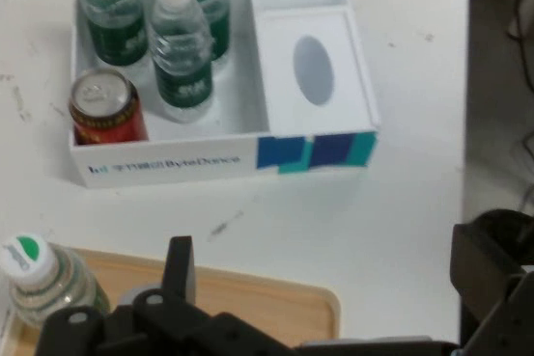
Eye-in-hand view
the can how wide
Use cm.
6.4 cm or so.
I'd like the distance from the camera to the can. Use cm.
It's 52.4 cm away.
